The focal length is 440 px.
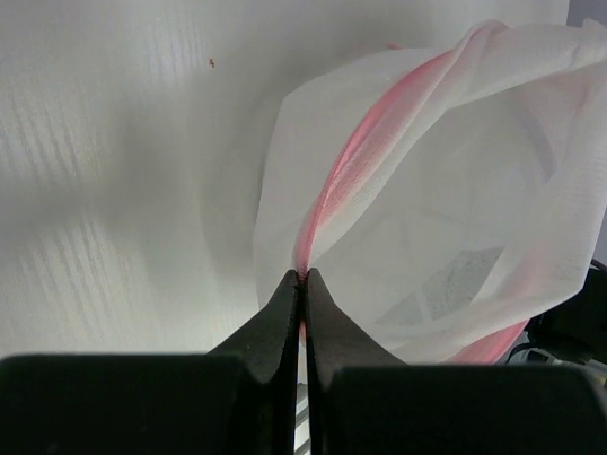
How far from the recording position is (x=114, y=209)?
177 mm

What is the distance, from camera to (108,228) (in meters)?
0.178

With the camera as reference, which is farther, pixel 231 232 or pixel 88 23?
pixel 231 232

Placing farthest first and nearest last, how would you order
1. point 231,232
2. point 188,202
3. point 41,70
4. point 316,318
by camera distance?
point 231,232
point 188,202
point 41,70
point 316,318

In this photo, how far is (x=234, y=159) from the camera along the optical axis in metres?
0.217

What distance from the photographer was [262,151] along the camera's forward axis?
0.751 ft

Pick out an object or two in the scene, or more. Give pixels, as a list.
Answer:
- bag (445, 233)

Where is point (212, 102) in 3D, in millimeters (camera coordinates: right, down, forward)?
(-41, -57, 200)

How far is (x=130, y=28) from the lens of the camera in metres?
0.165

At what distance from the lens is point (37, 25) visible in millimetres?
143

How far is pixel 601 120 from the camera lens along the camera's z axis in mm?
182

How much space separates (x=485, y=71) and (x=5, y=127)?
173mm

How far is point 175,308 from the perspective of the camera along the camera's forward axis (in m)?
0.211

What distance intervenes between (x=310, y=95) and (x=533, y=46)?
0.107 meters

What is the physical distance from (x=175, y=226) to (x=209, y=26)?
0.089m

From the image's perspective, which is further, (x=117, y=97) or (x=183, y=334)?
(x=183, y=334)

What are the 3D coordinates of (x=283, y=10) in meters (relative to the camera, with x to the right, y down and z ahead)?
(-0.010, -0.108, 0.218)

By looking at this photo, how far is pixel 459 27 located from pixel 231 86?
0.239 m
